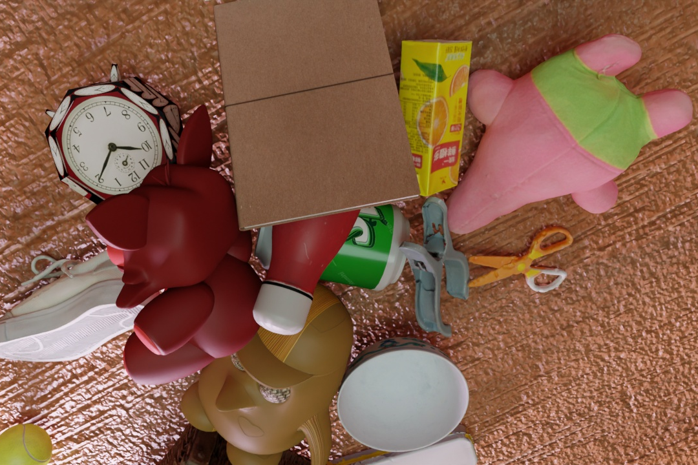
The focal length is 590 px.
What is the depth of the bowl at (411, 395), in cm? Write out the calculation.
Edges: (337, 396), (469, 396)
Physical size ≈ 15.0 cm
Size in pixels = 469 - 337 = 132 px
Depth = focal length · physical size / size in pixels = 590 · 15.0 / 132 = 67.0 cm
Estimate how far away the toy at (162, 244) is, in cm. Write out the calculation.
Edges: (185, 124), (243, 347)
Physical size ≈ 19.1 cm
Size in pixels = √((243 - 185)² + (347 - 124)²) = 230 px
Depth = focal length · physical size / size in pixels = 590 · 19.1 / 230 = 49.0 cm
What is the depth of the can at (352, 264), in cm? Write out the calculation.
Edges: (259, 231), (406, 260)
Physical size ≈ 14.8 cm
Size in pixels = √((406 - 259)² + (260 - 231)²) = 150 px
Depth = focal length · physical size / size in pixels = 590 · 14.8 / 150 = 58.2 cm
